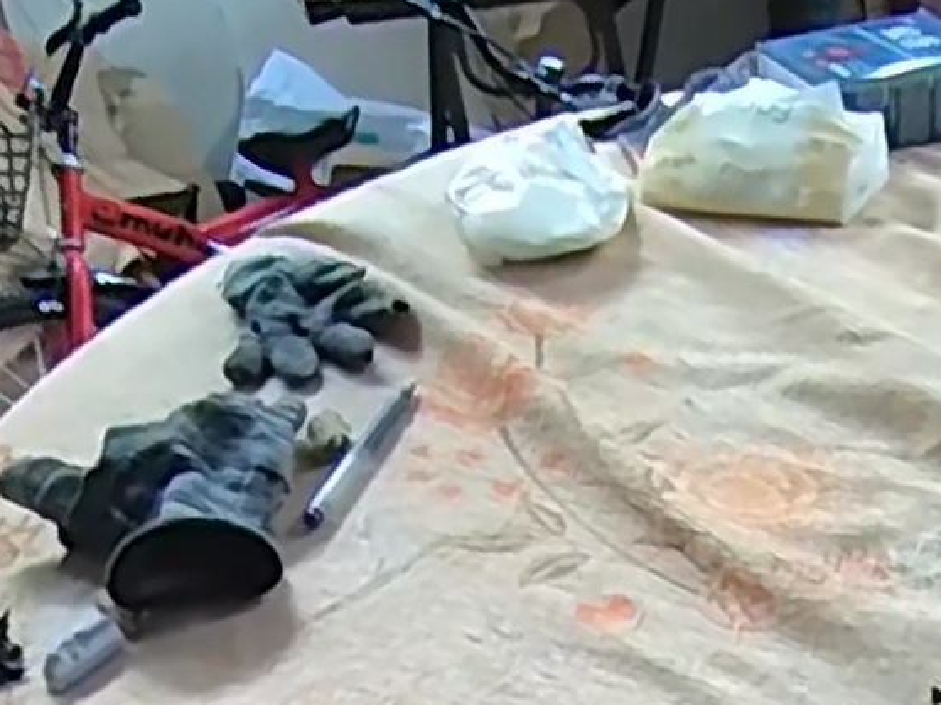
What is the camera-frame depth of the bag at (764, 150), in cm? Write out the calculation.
Edges: (648, 142), (889, 162)
Physical span across the line of sight ≈ 15.3 cm
Span in the image = √((889 − 648)² + (162 − 142)²) = 242 px
Focal length ≈ 1350 px
Distance = focal length × physical span / span in the image = 1350 × 15.3 / 242 = 85.4 cm
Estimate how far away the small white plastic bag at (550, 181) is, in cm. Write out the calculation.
Edges: (461, 240), (631, 179)
Physical span across the line of sight ≈ 11.2 cm
Span in the image = √((631 − 461)² + (240 − 179)²) = 181 px
Distance = focal length × physical span / span in the image = 1350 × 11.2 / 181 = 83.5 cm
